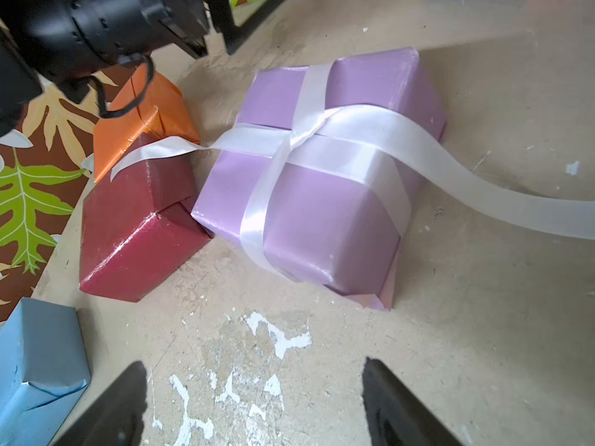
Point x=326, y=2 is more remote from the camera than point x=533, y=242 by 16.1 centimeters.
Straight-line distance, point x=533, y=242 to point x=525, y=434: 9.3 centimeters.
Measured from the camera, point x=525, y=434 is 16.3 centimeters away.
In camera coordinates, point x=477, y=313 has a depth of 18.6 centimeters.
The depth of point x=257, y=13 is 23.8 centimeters.
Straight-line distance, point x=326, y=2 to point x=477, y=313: 34.5 centimeters.
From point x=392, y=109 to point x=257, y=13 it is 15.8 centimeters.
